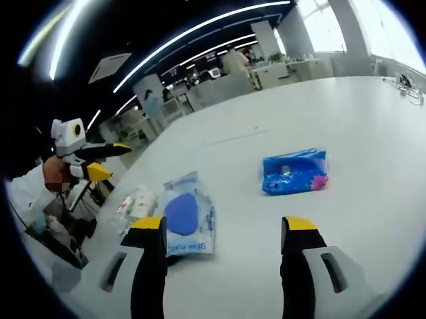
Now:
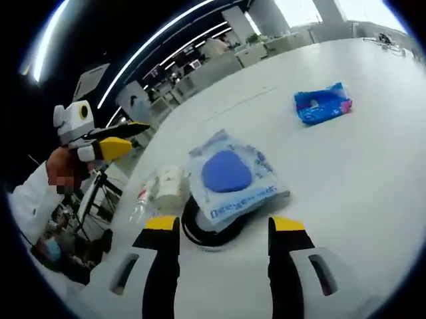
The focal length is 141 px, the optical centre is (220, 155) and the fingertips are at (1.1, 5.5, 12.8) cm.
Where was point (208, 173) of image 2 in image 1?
[169, 211]
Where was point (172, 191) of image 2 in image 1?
[142, 215]
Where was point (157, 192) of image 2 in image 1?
[131, 211]
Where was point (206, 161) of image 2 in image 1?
[172, 198]
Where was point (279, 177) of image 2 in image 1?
[216, 237]
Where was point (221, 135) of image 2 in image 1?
[192, 176]
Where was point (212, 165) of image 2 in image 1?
[174, 205]
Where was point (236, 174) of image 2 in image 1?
[187, 220]
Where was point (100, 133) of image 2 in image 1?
[91, 149]
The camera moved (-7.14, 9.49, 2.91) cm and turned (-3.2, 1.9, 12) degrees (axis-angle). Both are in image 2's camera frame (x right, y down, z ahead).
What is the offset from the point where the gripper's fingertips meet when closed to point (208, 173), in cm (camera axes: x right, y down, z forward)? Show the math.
In image 1: (169, 211)
Lens distortion: too large to triangulate
Depth ~ 24.2 cm
Right of the camera = (x - centre x) * depth / focal length = (208 - 220) * 24.2 / 141 = -2.1 cm
Down from the camera = (y - centre y) * depth / focal length = (173 - 155) * 24.2 / 141 = 3.1 cm
From the fingertips = (right, down, depth) - fingertips = (-2.1, 3.1, 24.2) - (1.1, 5.5, 12.8) = (-3.2, -2.4, 11.4) cm
Would closing now pinch that exact spot? no
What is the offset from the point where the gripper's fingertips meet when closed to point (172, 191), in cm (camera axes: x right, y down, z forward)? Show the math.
In image 1: (142, 215)
Lens distortion: too large to triangulate
Depth ~ 24.0 cm
Right of the camera ~ -8.9 cm
Down from the camera ~ 6.6 cm
From the fingertips = (right, down, depth) - fingertips = (-8.9, 6.6, 24.0) - (1.1, 5.5, 12.8) = (-10.0, 1.1, 11.2) cm
Would closing now pinch that exact spot? no
